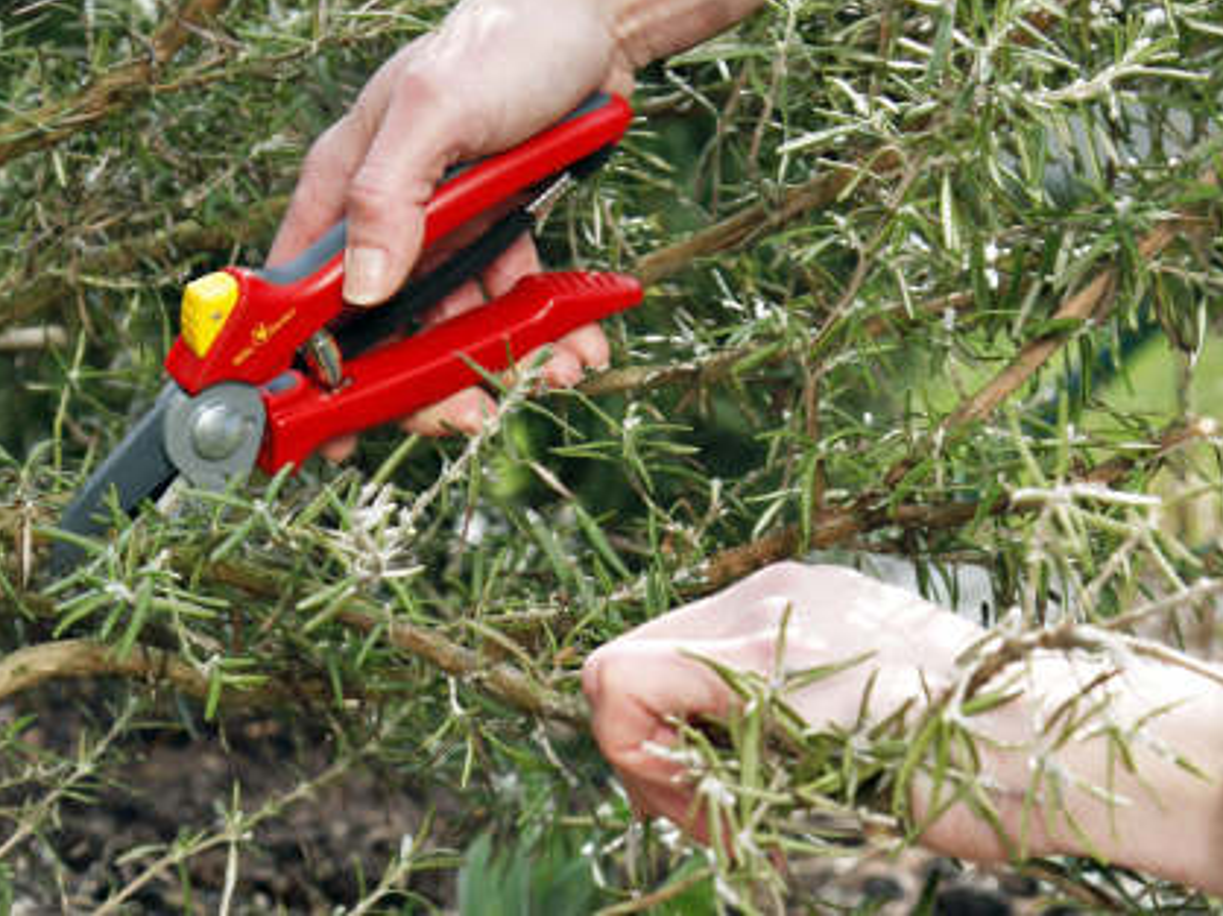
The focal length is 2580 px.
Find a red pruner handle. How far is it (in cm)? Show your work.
Position in the image: (317, 276)
Edge pixels: (165, 364), (627, 106)
Apparent size = √((627 − 165)² + (364 − 106)²) = 529 px
Real size ≈ 14.7 cm
Distance from the camera = focal length × real size / apparent size = 2580 × 14.7 / 529 = 71.7 cm
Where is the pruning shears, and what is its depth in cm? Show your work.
Position in the image: (364, 358)
Edge pixels: (54, 551), (627, 124)
Apparent size = √((627 − 54)² + (551 − 124)²) = 715 px
Real size ≈ 20.2 cm
Distance from the camera = focal length × real size / apparent size = 2580 × 20.2 / 715 = 72.9 cm
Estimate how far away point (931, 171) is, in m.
0.66
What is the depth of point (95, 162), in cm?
78.2
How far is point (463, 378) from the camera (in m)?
0.75
